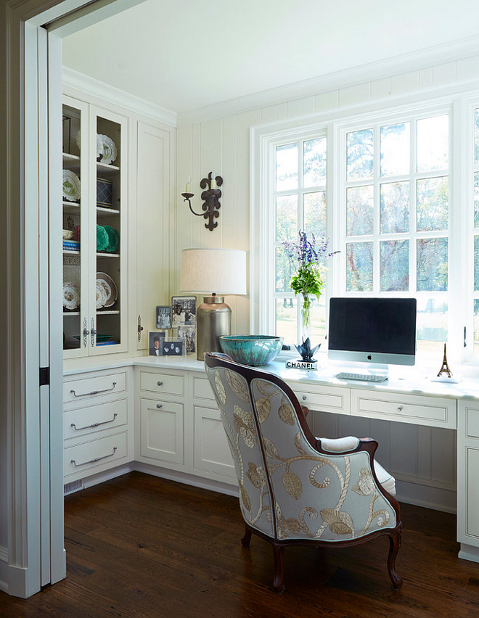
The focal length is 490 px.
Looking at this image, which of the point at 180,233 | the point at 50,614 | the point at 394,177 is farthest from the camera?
the point at 180,233

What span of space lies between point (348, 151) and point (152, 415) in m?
2.23

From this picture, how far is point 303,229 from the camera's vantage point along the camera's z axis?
11.3ft

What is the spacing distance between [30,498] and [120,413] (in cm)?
137

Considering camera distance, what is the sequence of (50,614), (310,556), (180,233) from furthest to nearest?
(180,233) → (310,556) → (50,614)

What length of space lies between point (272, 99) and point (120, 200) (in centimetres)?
128

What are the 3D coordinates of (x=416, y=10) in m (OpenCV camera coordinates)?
(0.88, -1.49, 2.46)

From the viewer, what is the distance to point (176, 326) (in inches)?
149

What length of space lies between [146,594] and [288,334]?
1923mm

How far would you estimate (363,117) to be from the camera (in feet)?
10.3

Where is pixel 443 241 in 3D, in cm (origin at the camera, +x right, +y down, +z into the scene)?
(122, -40, 295)

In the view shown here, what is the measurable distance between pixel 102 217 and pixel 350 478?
2.41 meters

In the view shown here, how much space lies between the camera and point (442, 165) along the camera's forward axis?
9.69 feet

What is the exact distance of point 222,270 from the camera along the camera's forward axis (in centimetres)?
330

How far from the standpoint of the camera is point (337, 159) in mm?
3273

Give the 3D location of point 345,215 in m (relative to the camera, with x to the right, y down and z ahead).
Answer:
(0.71, -0.62, 3.29)

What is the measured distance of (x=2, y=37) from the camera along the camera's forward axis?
2.06 m

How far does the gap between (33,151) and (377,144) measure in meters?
2.10

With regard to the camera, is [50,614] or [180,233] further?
[180,233]

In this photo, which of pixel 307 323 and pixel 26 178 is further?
pixel 307 323

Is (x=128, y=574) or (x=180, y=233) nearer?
(x=128, y=574)

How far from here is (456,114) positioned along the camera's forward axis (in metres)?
2.85

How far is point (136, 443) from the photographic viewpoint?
3473 mm
